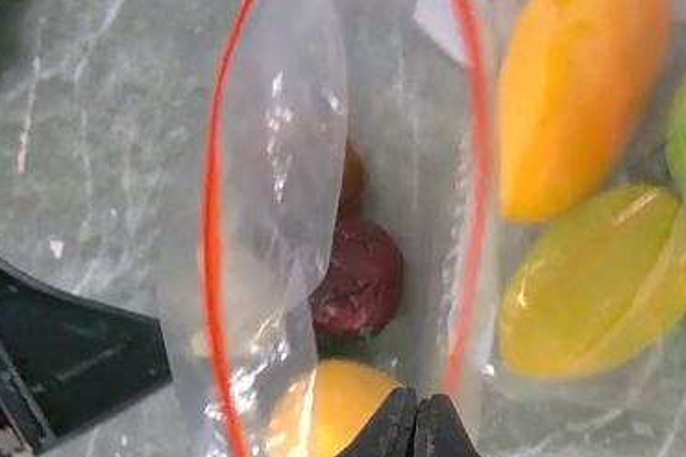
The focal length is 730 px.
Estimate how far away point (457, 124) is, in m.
0.358
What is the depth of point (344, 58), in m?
0.386
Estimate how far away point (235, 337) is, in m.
0.359
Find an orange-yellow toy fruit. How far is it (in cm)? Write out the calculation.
Location: (588, 49)
Edges: (506, 55), (643, 112)
Span in pixels = sqrt((643 - 506)^2 + (112 - 55)^2) = 148 px
Actual span ≈ 5.8 cm
Distance from the camera = focal length * actual span / span in pixels = 730 * 5.8 / 148 = 28.6 cm
